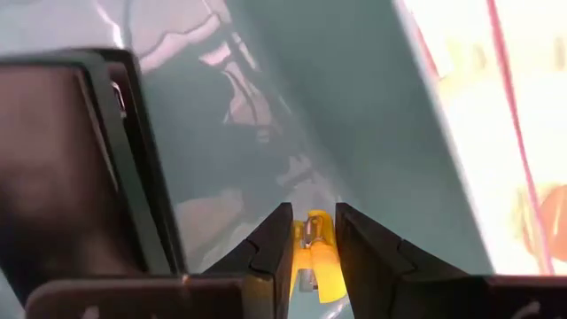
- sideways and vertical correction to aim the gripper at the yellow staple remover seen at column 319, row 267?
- 0.1 centimetres to the right; 1.1 centimetres down
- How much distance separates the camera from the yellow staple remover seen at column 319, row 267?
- 9.6 centimetres
